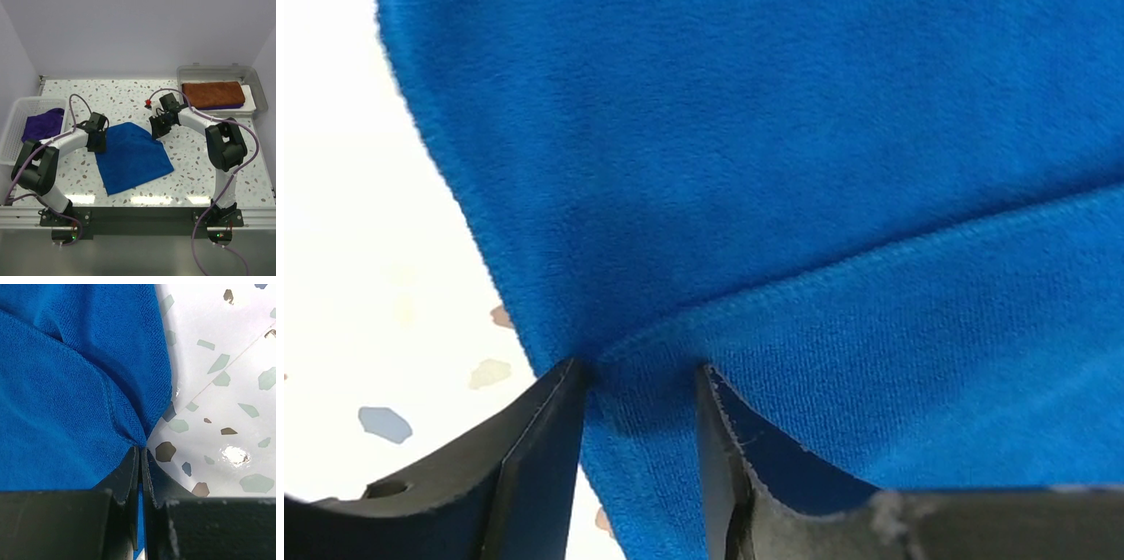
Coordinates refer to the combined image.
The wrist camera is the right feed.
- How should I move, left or right, to get my gripper in line with the blue towel @ <774, 144>?
= right
- how much further forward from fingertips to the blue towel @ <774, 144>
In m, please.
= 0.030
